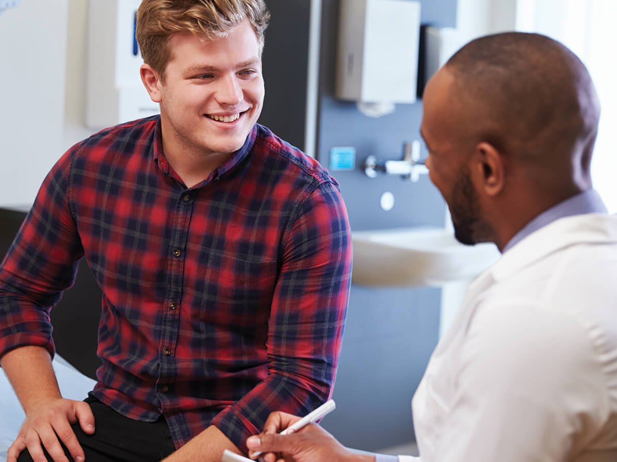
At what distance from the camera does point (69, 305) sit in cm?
210

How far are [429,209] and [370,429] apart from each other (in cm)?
81

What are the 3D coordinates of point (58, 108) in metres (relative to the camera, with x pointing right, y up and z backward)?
(-0.73, 0.36, -2.25)

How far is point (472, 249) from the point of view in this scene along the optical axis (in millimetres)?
2311

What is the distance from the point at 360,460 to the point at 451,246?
172 centimetres

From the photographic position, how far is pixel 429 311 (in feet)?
9.08

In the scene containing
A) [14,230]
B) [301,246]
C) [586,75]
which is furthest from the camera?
[14,230]

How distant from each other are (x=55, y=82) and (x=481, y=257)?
136 cm

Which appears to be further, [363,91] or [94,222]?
[363,91]

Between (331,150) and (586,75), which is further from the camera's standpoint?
(331,150)

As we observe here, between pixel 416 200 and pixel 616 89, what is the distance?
29.3 inches

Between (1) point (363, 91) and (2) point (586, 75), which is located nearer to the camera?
(2) point (586, 75)

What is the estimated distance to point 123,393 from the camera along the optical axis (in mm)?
1318

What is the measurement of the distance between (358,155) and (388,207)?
0.73 ft

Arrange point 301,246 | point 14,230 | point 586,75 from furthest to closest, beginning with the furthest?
point 14,230
point 301,246
point 586,75

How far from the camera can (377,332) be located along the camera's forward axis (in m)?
2.62

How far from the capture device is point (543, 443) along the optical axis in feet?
2.07

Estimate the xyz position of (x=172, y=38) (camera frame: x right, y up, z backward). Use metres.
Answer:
(-0.22, 0.31, -1.23)

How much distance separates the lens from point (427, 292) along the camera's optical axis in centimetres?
273

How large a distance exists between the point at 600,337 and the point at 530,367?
64 mm

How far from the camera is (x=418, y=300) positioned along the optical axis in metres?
2.72

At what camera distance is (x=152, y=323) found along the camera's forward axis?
1.28 meters

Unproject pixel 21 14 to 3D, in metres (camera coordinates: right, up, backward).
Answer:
(-0.80, 0.60, -2.14)
